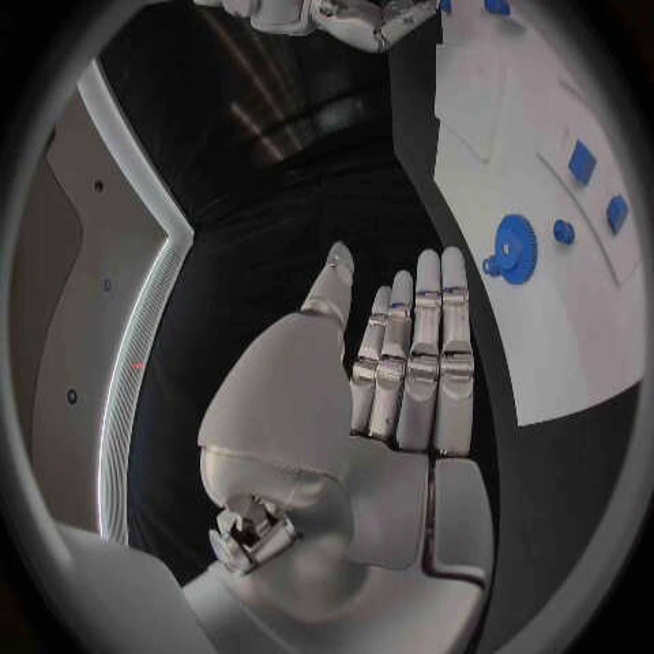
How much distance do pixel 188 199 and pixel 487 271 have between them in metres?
1.86

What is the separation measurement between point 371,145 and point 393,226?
0.58 metres

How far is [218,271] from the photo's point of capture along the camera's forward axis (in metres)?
1.04

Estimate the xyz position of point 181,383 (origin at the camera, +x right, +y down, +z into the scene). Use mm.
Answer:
(-806, 254, 807)

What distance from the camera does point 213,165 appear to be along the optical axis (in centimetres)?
98.2

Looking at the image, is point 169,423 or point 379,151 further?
point 379,151

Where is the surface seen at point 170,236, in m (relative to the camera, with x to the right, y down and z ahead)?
(-1.343, -0.618, 1.159)

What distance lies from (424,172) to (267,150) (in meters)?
1.11

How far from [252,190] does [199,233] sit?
665mm

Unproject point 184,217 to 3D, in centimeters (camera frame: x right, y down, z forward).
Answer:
(-126.8, -77.4, 122.4)

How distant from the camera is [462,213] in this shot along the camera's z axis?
0.23m

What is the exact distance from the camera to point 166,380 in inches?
33.43

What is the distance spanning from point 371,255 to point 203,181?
135.9 cm

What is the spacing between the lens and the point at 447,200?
0.26 meters

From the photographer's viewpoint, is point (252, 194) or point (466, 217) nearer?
point (466, 217)

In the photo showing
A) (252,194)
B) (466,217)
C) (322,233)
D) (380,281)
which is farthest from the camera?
(252,194)

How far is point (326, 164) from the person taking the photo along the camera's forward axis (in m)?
1.06

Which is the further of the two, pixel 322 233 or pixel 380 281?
pixel 322 233

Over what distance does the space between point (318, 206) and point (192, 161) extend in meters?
1.01

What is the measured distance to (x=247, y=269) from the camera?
3.128ft

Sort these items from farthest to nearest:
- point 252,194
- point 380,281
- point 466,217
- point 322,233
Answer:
point 252,194 > point 322,233 > point 380,281 > point 466,217

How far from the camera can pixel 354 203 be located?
90.4 cm

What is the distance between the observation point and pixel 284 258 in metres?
0.90
